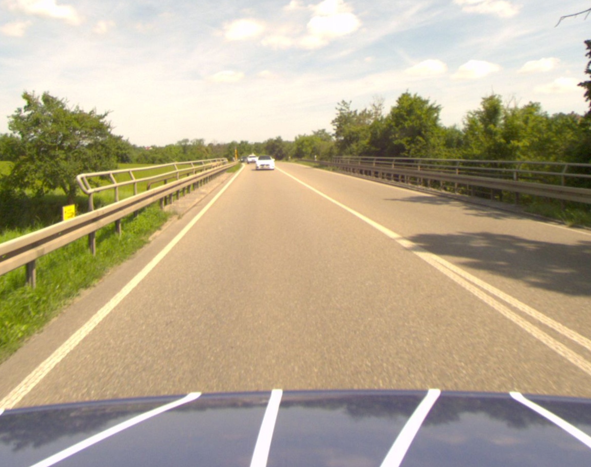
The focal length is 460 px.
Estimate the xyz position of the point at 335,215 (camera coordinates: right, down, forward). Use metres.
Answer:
(1.01, -0.52, 12.38)

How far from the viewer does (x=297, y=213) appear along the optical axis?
12988mm

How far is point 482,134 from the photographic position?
35.4 metres

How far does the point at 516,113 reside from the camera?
103 feet

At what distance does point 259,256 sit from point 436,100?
33046mm

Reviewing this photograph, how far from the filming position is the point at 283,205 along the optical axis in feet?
49.2

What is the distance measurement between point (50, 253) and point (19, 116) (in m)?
28.8

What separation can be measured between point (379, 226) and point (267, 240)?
2835mm

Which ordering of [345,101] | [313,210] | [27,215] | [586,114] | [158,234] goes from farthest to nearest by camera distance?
[345,101] → [27,215] → [586,114] → [313,210] → [158,234]

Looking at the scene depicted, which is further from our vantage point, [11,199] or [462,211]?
[11,199]

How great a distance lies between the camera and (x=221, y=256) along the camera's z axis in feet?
25.7

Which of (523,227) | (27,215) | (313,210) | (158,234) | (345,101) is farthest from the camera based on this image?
(345,101)

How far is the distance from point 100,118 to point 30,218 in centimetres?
891

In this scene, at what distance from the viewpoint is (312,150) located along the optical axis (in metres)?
78.6

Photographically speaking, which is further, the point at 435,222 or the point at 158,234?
the point at 435,222

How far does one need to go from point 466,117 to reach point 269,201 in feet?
95.9

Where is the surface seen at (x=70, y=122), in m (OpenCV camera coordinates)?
(-14.57, -7.09, 28.62)

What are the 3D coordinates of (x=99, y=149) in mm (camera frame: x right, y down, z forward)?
(-15068, -6437, 34338)

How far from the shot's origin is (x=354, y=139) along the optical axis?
46.6m

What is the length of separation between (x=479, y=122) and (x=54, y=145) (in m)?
32.6

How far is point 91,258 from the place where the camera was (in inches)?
284

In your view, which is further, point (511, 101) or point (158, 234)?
point (511, 101)

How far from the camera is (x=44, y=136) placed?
28358 millimetres
